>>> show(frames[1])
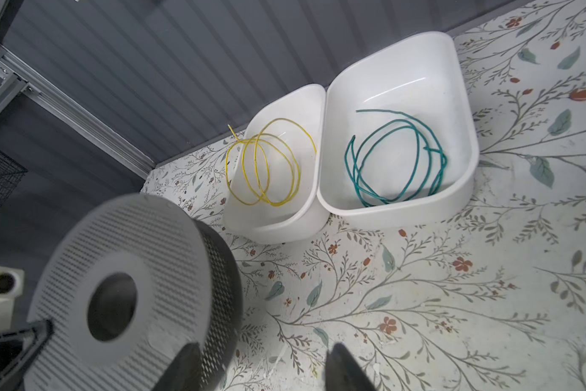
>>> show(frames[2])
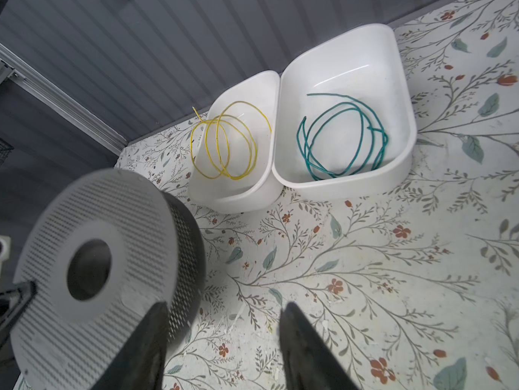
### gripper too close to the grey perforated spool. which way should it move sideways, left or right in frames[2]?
right

